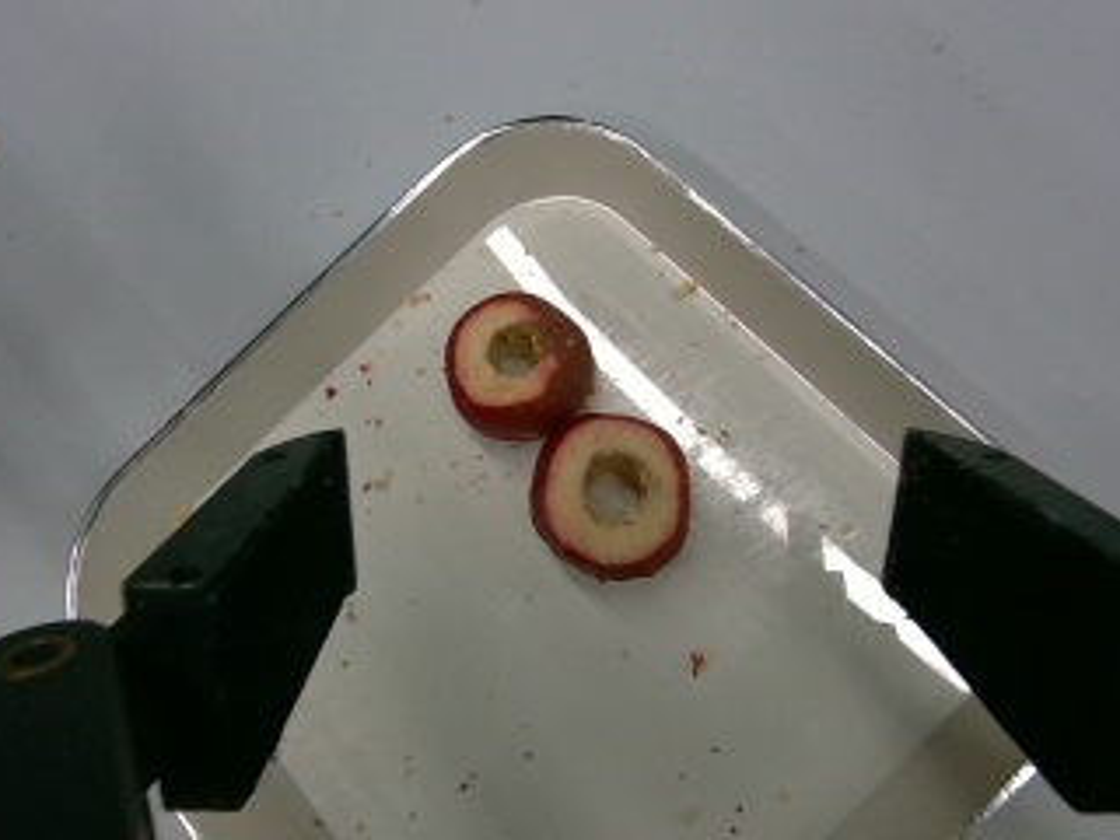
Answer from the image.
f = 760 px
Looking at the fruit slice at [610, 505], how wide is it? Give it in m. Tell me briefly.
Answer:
Just about 0.027 m.
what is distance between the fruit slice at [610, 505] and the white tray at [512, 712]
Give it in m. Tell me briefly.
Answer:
0.046 m or so.
